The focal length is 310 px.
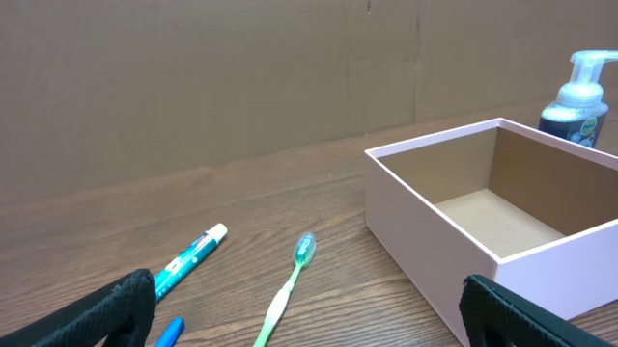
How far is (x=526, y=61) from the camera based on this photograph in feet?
2.175

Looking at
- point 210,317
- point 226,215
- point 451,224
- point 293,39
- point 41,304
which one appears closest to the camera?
point 451,224

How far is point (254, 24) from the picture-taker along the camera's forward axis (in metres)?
0.510

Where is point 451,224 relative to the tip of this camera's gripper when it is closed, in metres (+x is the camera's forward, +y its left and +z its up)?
(0.124, -0.100, -0.001)

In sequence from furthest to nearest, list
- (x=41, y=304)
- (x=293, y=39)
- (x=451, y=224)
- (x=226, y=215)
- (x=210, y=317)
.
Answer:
(x=293, y=39) → (x=226, y=215) → (x=41, y=304) → (x=210, y=317) → (x=451, y=224)

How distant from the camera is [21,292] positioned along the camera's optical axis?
353mm

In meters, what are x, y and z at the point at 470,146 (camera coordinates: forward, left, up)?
(0.383, -0.197, 0.035)

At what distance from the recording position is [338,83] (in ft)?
1.931

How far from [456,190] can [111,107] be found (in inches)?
21.56

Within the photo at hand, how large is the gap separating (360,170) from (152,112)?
0.367 meters

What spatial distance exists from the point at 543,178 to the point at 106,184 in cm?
67.2

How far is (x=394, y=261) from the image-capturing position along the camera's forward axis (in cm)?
33.2

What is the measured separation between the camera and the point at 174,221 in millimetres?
447

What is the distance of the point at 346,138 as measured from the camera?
63.8 cm

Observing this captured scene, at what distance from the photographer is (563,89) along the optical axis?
1.266 feet

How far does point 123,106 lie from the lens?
51.9 cm

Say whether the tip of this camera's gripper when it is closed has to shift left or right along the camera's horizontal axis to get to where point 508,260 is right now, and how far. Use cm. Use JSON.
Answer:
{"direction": "right", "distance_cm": 11.8}

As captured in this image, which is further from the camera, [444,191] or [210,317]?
[444,191]

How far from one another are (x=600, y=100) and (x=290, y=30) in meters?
0.441

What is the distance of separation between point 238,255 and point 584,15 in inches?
32.62

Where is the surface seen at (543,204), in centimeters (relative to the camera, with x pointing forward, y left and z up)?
(35.1, -26.3, -3.4)

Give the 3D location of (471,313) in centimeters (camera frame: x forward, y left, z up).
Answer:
(9.0, -4.6, -4.0)

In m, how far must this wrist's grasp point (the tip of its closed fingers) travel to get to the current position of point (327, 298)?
0.222

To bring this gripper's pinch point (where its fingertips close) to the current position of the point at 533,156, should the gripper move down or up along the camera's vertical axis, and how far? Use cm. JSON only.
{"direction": "up", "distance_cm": 5.4}

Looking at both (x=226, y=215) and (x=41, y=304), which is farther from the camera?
(x=226, y=215)

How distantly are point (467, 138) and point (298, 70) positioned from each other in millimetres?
314
